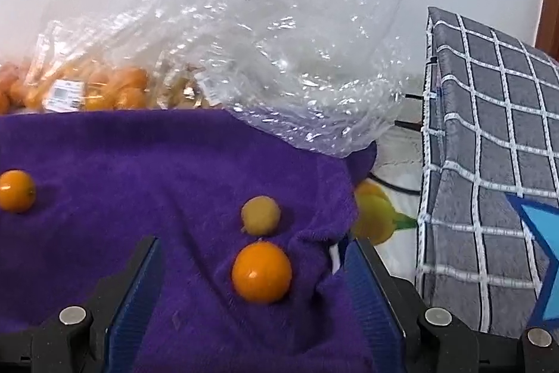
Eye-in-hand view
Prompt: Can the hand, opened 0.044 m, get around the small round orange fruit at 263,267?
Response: yes

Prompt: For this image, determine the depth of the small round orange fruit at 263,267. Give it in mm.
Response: 182

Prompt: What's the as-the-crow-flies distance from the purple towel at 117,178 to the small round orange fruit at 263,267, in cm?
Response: 15.7

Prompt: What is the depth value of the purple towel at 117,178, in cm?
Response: 28.2

